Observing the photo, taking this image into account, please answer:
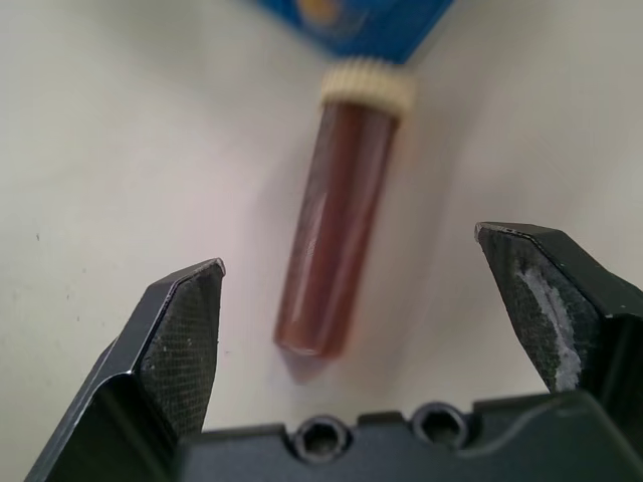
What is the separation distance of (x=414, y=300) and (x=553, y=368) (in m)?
0.082

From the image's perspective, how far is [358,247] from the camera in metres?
0.151

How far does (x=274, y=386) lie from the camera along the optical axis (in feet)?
0.520

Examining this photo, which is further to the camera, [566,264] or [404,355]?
[404,355]

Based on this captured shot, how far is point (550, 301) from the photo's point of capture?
0.072m

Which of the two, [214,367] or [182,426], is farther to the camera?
[214,367]

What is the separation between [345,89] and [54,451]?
13.4 centimetres

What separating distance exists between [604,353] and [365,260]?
10.1 centimetres

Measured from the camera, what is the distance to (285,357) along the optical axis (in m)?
0.160

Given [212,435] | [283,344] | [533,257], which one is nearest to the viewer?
[212,435]

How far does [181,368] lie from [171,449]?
15 millimetres

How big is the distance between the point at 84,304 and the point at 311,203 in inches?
4.71

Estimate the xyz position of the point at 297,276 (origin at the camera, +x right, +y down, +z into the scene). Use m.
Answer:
(-0.006, 0.013, 0.144)

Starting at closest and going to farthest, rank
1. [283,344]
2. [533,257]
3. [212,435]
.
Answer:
[212,435] → [533,257] → [283,344]

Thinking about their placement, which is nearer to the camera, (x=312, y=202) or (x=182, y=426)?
(x=182, y=426)

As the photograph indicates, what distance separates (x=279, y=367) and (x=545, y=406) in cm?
12.1

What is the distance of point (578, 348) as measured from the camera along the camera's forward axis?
65mm

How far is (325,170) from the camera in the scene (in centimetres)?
14.7

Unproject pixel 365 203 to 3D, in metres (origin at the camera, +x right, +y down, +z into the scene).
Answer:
(0.019, -0.014, 0.150)

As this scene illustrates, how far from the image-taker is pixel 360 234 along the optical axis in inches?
5.93

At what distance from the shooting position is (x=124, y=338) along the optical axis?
67 millimetres

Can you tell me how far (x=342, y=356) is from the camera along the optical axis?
15.7cm

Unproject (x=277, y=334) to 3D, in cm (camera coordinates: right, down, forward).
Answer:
(-1.4, 3.5, 14.7)
